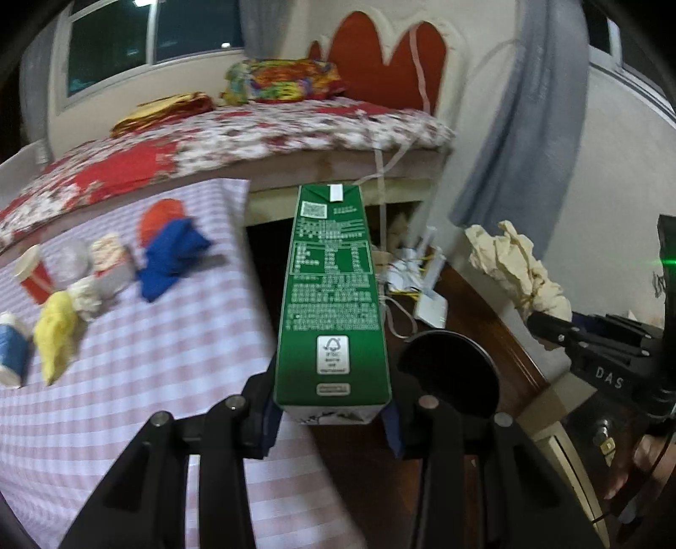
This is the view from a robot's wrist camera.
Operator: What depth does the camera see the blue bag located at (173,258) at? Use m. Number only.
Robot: 0.239
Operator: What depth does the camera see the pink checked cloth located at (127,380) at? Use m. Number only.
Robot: 0.173
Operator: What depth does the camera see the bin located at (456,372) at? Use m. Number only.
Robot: 0.531
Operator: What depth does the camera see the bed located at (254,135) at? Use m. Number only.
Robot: 0.493
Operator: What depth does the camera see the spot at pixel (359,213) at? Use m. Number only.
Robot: 0.135
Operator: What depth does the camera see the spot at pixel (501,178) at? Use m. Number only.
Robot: 0.479
